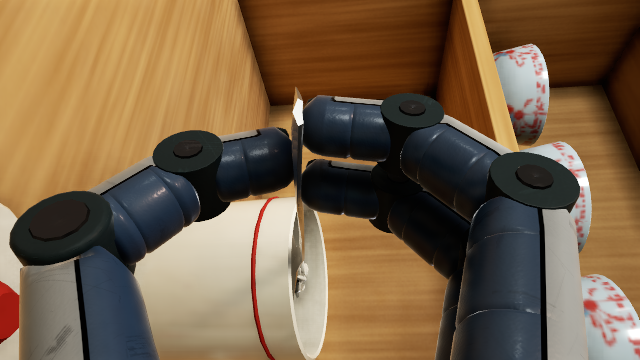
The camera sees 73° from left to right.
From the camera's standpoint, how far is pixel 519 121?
537mm

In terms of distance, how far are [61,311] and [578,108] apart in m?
0.792

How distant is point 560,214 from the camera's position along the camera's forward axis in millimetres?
68

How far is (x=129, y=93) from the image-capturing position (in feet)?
0.977

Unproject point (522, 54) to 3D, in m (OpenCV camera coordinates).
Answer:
(0.254, -0.158, 0.540)

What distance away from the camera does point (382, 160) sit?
0.312 ft

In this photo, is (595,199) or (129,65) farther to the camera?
(595,199)

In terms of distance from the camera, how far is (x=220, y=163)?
9.5cm

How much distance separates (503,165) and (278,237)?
0.474ft

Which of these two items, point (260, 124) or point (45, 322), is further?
point (260, 124)

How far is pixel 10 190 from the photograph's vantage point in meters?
0.193

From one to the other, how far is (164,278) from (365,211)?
0.472 feet

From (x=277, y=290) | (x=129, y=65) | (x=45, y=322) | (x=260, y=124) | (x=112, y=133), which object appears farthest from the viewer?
(x=260, y=124)

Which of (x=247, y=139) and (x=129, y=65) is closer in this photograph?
(x=247, y=139)

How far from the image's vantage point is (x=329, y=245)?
62.1cm

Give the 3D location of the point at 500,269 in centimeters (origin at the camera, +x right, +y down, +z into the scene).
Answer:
(2.5, 1.3, 6.0)

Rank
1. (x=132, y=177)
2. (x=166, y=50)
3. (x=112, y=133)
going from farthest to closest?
(x=166, y=50)
(x=112, y=133)
(x=132, y=177)

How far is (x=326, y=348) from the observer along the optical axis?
0.549 m

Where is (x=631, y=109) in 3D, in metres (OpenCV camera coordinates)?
(0.463, -0.105, 0.638)

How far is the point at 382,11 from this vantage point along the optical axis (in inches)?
23.48

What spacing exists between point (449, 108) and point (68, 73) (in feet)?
1.695

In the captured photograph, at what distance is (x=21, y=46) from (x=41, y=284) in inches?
7.28

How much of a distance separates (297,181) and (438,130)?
0.030m
